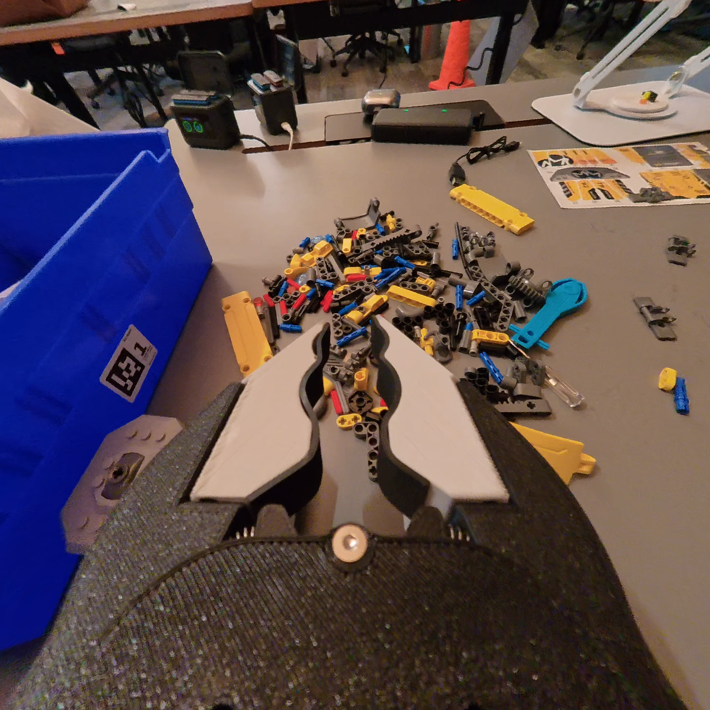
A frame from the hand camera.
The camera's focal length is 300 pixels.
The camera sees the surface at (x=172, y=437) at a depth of 15.2 centimeters.
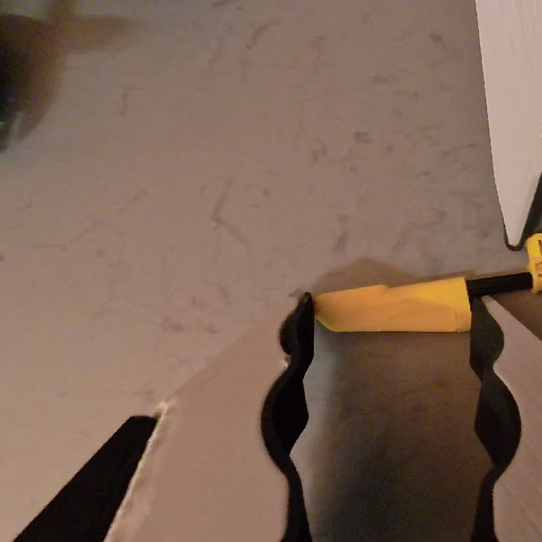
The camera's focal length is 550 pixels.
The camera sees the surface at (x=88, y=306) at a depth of 17.7 centimeters.
